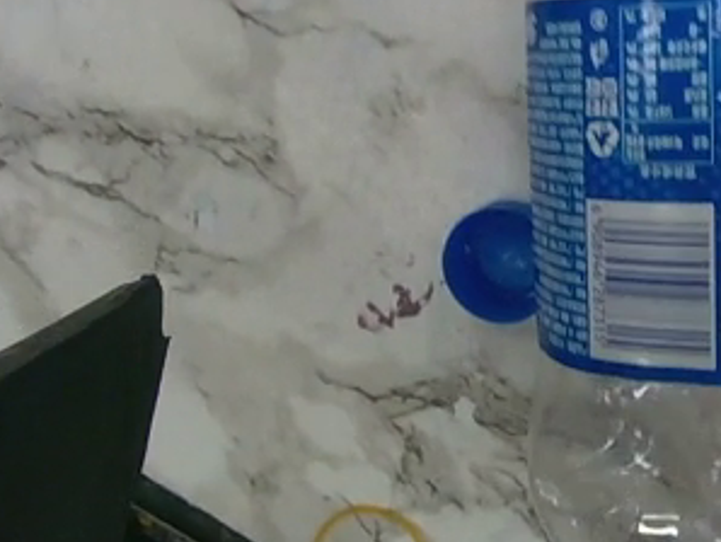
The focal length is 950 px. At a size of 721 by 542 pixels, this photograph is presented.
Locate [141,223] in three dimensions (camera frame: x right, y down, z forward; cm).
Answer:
(-6.5, -1.5, 29.5)

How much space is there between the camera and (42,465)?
0.379ft

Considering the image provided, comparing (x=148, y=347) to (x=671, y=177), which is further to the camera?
(x=671, y=177)

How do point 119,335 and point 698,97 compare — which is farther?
point 698,97

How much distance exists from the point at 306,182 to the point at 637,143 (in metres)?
0.117

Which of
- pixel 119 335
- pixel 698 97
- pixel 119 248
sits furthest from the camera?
pixel 119 248

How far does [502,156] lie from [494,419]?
0.238 feet

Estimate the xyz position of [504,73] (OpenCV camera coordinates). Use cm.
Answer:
(3.7, -5.1, 24.0)

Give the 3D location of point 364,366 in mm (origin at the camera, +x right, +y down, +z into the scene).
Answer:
(2, 27, 275)

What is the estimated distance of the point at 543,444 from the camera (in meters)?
0.258

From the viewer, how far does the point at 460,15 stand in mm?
241

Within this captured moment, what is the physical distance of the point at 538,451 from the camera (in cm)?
25.9

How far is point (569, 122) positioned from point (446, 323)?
0.091m

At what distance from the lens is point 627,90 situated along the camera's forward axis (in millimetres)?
173

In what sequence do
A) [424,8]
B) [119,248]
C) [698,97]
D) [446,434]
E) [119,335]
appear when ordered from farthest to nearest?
1. [119,248]
2. [446,434]
3. [424,8]
4. [698,97]
5. [119,335]

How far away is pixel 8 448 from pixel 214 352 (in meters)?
0.187

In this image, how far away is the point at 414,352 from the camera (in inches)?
10.52

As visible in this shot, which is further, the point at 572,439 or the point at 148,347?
the point at 572,439

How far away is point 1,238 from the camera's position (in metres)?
0.318

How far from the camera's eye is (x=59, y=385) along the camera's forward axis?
11.9 centimetres

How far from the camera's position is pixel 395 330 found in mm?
268

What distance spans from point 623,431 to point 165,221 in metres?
0.146
